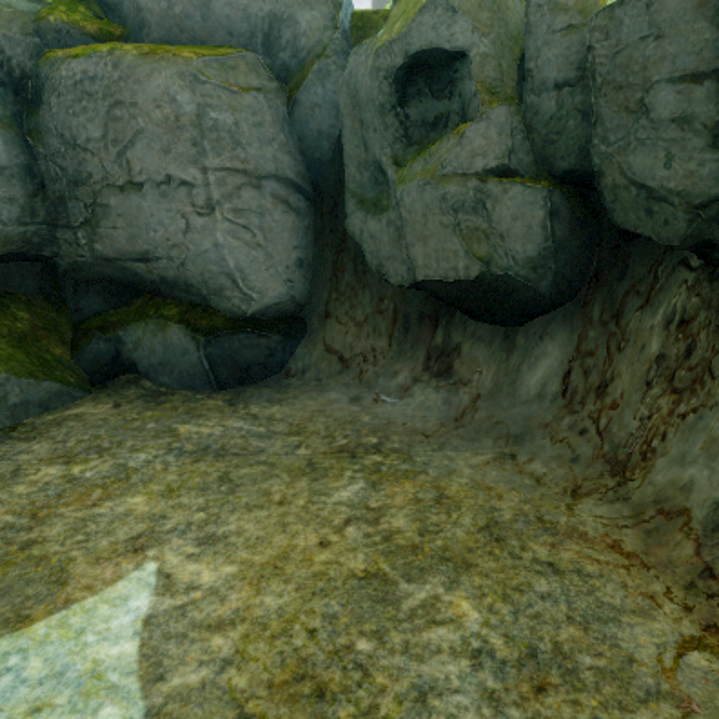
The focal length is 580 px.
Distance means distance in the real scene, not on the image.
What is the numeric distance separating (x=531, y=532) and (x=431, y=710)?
274 centimetres

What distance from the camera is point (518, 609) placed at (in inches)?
220

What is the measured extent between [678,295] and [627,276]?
895 mm

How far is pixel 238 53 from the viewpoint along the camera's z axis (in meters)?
11.0

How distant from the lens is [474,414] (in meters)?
9.62

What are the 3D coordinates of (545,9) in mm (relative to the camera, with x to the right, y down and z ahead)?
(2595, -4772, 8009)

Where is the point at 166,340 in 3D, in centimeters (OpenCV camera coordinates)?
(-363, -32, 1175)

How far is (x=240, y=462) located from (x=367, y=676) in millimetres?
4438

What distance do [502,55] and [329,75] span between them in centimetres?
432

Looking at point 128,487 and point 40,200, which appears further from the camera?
point 40,200

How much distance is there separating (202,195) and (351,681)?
336 inches

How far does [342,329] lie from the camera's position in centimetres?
1197

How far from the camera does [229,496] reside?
7.95 meters

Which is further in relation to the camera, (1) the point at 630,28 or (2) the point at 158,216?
(2) the point at 158,216

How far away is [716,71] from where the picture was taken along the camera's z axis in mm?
5893

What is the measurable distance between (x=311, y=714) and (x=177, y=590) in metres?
2.21

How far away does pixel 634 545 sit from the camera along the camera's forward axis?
20.8ft

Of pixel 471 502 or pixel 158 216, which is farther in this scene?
pixel 158 216

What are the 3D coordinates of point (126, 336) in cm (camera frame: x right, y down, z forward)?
(-453, -40, 1223)

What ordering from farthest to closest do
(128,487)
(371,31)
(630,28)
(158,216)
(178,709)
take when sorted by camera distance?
(371,31) → (158,216) → (128,487) → (630,28) → (178,709)

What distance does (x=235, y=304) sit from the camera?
11616 mm

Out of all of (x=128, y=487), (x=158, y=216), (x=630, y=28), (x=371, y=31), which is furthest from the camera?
(x=371, y=31)

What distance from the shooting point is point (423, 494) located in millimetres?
7700
